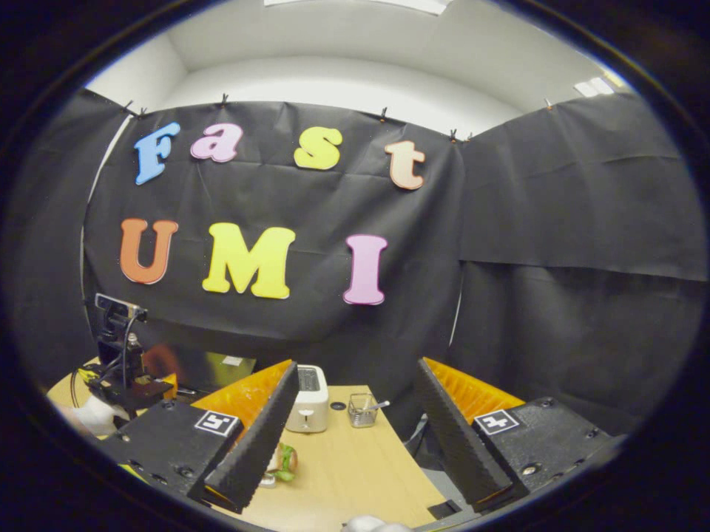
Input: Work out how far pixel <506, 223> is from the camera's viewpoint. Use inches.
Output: 30.3
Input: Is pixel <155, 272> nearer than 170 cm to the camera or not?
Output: Yes.
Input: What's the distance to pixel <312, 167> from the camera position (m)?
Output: 0.904
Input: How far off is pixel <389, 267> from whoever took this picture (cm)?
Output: 92.5
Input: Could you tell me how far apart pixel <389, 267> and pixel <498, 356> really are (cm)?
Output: 58.2
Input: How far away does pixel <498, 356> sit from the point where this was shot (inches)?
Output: 27.3
